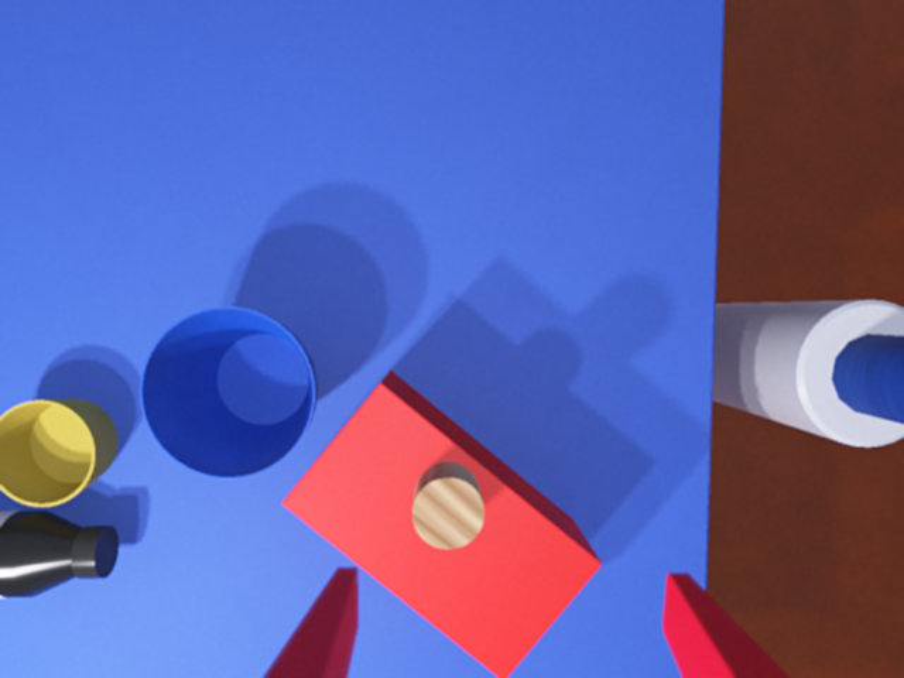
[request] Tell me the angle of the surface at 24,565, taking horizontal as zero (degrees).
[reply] 24
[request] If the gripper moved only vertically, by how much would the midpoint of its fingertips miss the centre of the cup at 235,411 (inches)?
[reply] 4.8
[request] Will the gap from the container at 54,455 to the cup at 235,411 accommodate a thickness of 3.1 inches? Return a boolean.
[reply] false
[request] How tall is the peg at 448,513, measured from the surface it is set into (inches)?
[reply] 1.3
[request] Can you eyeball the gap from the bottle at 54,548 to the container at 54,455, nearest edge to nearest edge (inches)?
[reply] 0.3
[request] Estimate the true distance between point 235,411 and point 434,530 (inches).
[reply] 6.7
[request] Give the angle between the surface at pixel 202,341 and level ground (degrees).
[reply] 76
